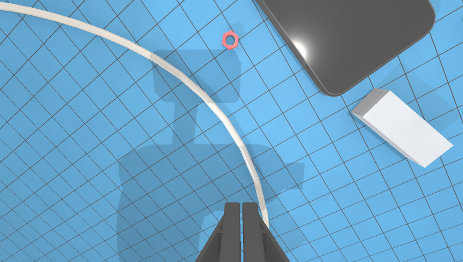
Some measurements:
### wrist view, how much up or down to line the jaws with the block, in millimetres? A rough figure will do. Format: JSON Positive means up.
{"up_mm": 34}

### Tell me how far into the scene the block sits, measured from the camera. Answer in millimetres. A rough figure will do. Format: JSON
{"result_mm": 116}

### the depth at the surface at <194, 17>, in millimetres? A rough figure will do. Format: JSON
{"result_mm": 120}

